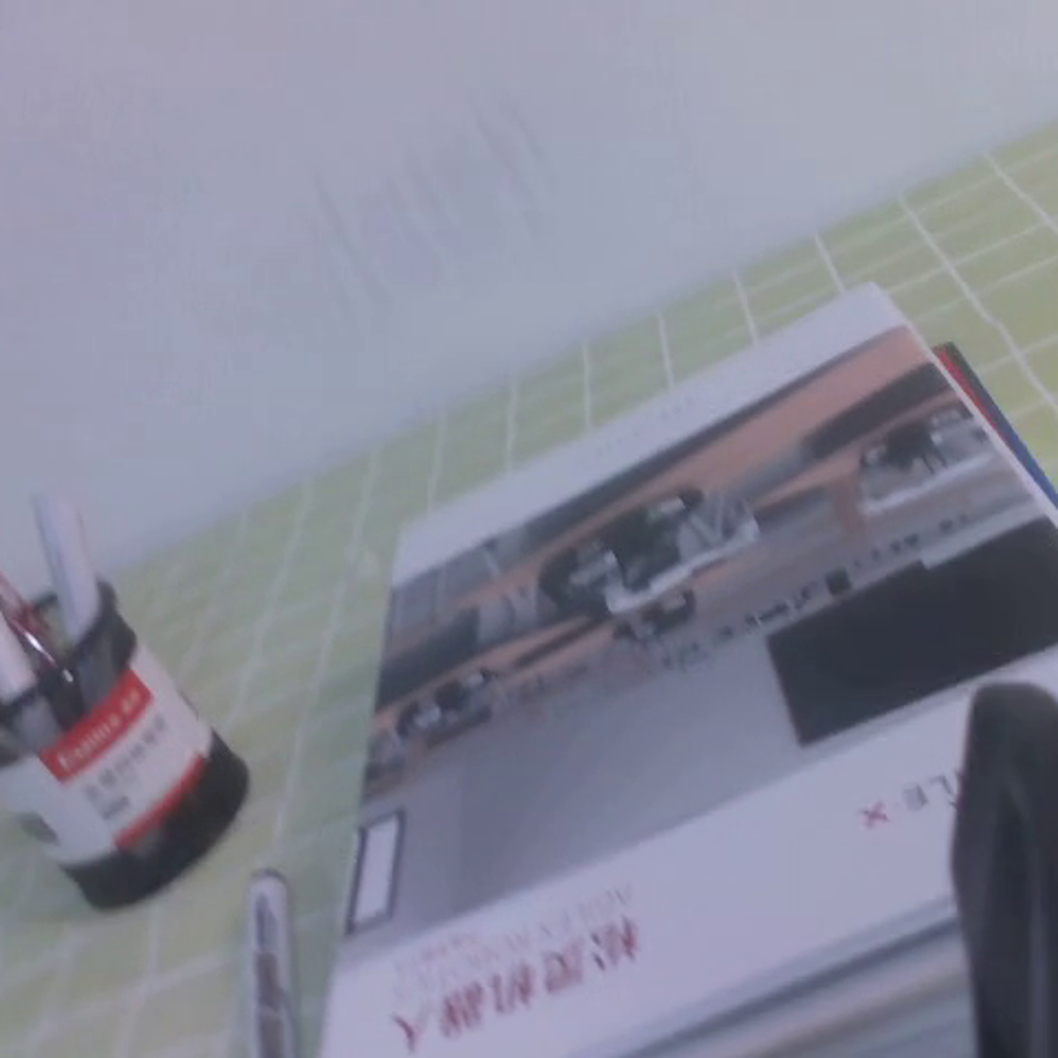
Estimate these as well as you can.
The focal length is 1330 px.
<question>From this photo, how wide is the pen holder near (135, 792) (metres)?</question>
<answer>0.098 metres</answer>
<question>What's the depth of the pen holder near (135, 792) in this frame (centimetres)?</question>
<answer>52.4 centimetres</answer>
